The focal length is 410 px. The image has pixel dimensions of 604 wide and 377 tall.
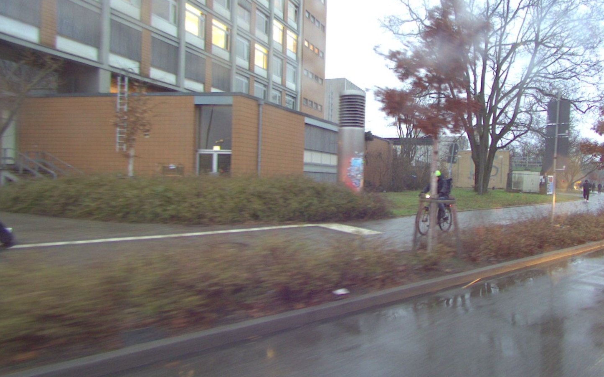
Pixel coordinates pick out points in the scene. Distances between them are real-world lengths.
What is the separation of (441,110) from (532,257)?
333 cm

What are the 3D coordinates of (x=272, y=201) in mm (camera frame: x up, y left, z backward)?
(-359, 864, -12301)

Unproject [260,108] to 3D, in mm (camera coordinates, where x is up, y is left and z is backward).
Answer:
(3860, 2020, -20832)

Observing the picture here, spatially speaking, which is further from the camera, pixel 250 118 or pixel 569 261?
pixel 250 118

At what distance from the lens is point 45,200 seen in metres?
12.9

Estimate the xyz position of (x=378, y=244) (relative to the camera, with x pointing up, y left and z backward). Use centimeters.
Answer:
(-92, -130, -702)

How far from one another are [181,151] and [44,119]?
8.91 m

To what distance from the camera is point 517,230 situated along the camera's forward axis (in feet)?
31.9

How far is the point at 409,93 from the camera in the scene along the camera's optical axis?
707cm

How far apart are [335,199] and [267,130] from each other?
9799 mm

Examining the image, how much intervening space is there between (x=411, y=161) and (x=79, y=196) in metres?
33.9

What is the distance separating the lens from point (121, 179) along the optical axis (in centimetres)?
1268

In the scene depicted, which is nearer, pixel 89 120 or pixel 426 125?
pixel 426 125

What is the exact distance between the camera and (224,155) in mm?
23049

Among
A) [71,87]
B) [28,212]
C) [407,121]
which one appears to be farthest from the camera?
[71,87]

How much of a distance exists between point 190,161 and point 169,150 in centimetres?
131

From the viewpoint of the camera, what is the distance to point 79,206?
508 inches

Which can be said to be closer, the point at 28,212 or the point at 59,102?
the point at 28,212

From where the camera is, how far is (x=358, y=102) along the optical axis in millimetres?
14363

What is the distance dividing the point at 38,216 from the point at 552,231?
13954 mm

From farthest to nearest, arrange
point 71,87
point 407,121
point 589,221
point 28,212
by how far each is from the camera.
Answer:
point 71,87 > point 28,212 > point 589,221 > point 407,121

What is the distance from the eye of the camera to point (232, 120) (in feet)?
64.8

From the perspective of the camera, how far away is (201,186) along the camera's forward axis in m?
12.1
